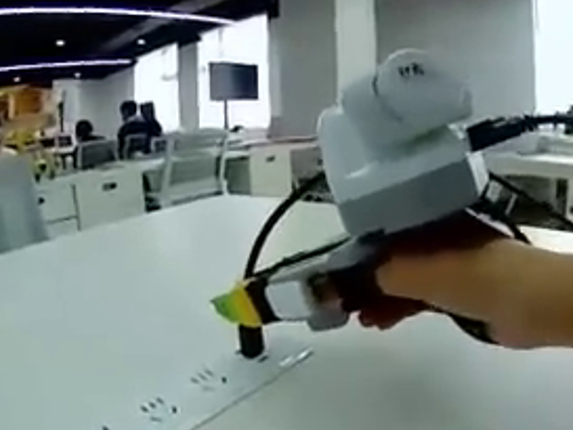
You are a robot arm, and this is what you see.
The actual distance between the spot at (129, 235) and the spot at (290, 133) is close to 3709 mm.
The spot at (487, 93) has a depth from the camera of 4225 mm.
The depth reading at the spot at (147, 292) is 445 mm.
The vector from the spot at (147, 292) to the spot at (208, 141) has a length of 2250 mm.
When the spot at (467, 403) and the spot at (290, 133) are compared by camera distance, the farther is the spot at (290, 133).
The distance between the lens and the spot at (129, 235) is 717 mm.
